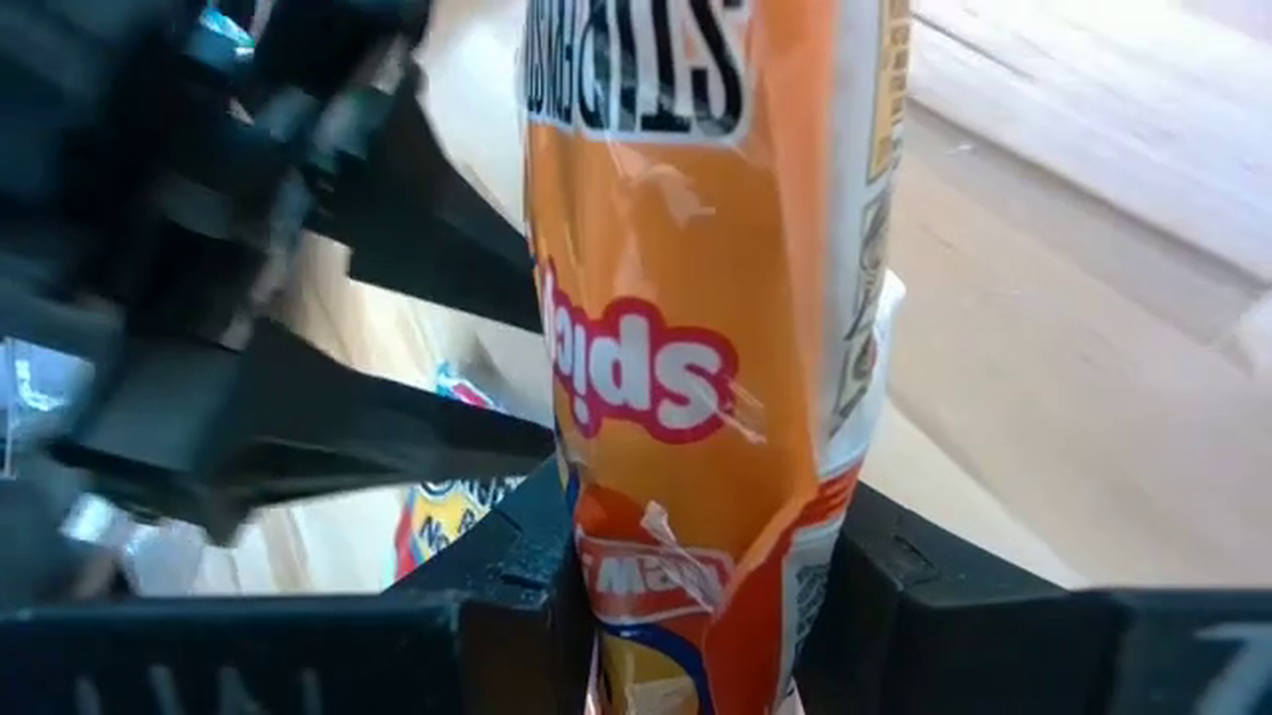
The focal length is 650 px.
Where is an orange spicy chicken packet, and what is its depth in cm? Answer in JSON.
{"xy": [712, 106], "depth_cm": 5.1}
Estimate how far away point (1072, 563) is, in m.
0.120
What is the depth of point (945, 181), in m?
0.140
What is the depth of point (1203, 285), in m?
0.110
